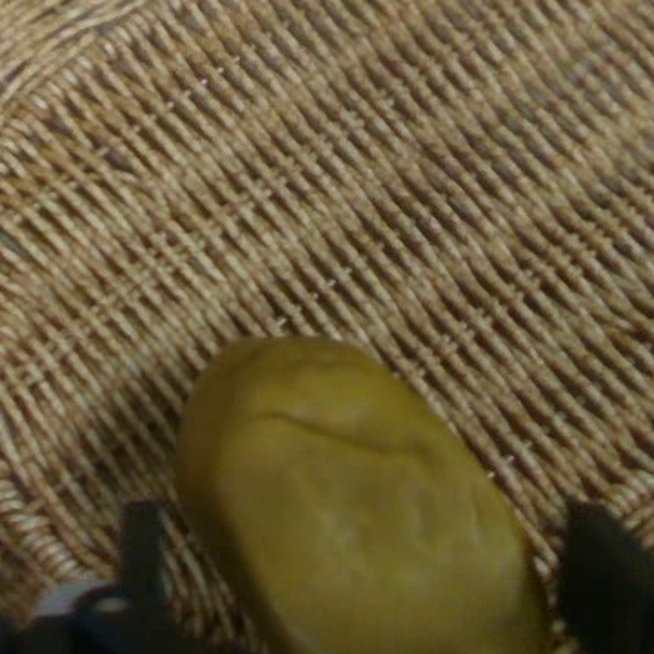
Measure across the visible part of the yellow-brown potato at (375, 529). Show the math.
True span ≈ 4.9 cm
Endpoints: (247, 615), (476, 462)
Span in the image = √((476 − 247)² + (615 − 462)²) = 275 px
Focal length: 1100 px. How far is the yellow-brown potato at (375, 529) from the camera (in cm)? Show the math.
Depth = focal length × true span / span in the image = 1100 × 4.9 / 275 = 19.6 cm
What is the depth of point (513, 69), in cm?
27.5
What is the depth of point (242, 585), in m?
0.19
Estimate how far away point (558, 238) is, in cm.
26.1
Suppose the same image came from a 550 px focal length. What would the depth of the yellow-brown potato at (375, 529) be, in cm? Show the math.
Depth = focal length × true span / span in the image = 550 × 4.9 / 275 = 9.8 cm
